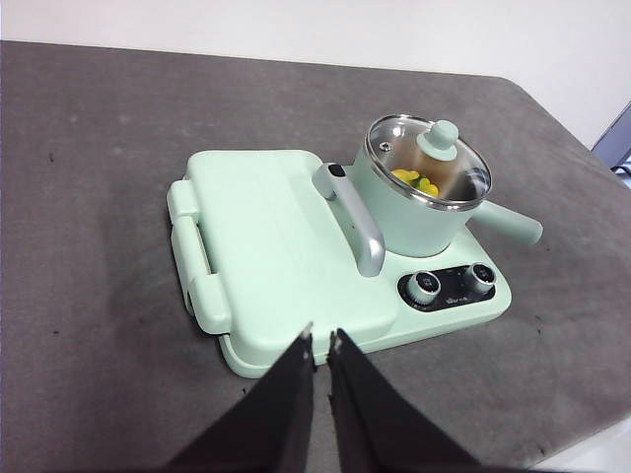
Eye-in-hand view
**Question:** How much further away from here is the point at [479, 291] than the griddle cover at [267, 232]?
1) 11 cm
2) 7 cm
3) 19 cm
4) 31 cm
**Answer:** 2) 7 cm

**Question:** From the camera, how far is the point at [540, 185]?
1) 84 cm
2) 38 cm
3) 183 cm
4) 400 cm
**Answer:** 1) 84 cm

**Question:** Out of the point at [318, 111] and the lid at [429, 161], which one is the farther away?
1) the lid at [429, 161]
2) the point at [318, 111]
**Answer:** 2) the point at [318, 111]

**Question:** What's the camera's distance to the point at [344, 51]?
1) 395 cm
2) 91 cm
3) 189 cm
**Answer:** 2) 91 cm

